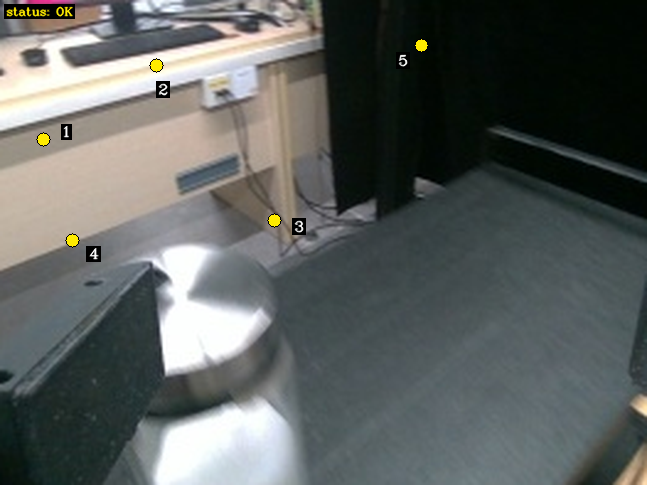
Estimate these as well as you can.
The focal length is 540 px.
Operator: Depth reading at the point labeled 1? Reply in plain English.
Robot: Somewhere near 140 centimeters.
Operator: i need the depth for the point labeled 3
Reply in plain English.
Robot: It's roughly 222 centimeters from the lens.
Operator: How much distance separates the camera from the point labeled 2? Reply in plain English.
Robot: Its depth is about 150 centimeters.
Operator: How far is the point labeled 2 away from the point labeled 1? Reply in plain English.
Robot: approx 36 centimeters
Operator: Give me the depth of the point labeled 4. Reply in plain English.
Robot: 158 centimeters from the camera.
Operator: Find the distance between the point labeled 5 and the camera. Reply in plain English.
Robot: Roughly 151 centimeters from the viewpoint.
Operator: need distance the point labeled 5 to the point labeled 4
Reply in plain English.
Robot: roughly 115 centimeters
